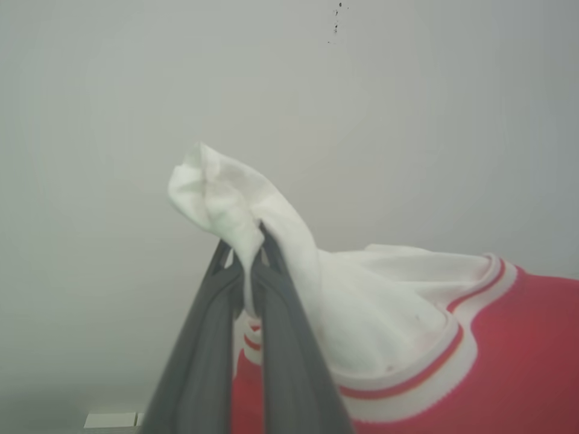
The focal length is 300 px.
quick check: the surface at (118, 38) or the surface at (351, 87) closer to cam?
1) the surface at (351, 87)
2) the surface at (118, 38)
2
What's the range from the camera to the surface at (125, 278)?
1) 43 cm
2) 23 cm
1
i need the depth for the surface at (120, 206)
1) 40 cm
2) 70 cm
1
